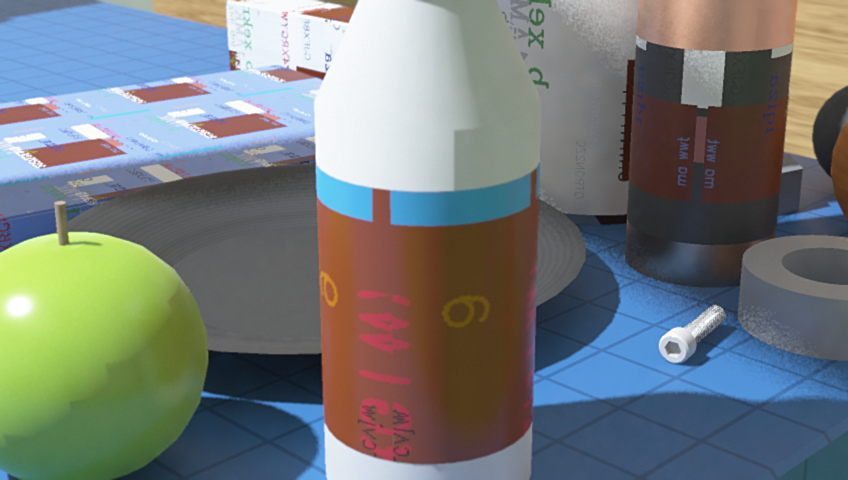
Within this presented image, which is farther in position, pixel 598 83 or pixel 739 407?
pixel 598 83

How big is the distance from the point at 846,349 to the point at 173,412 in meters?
0.20

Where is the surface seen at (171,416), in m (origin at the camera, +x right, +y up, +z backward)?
(-0.058, -0.041, -0.306)

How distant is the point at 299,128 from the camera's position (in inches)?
22.66

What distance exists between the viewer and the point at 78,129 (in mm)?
575

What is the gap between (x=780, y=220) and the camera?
50.2cm

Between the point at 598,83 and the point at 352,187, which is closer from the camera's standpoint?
the point at 352,187

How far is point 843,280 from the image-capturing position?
1.379 feet

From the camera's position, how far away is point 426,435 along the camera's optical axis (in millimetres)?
296

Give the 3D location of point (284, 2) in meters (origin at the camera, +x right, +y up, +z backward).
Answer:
(-0.075, 0.128, -0.714)

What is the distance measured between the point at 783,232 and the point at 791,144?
494mm

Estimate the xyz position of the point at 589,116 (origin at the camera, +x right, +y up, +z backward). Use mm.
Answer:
(60, 45, -477)

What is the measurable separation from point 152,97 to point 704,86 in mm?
305

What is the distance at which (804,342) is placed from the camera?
1.268 feet

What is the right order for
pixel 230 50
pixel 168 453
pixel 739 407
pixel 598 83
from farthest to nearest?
pixel 230 50 > pixel 598 83 > pixel 739 407 > pixel 168 453

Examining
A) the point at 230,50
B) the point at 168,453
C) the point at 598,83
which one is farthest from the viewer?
the point at 230,50

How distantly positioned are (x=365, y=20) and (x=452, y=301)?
0.06 meters

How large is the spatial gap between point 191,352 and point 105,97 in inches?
13.69

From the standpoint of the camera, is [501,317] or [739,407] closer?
[501,317]

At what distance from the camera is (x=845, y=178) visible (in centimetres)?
45.6

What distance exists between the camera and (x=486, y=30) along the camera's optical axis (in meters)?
0.28

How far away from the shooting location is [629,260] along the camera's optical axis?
456 mm

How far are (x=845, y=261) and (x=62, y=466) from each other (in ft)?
0.82
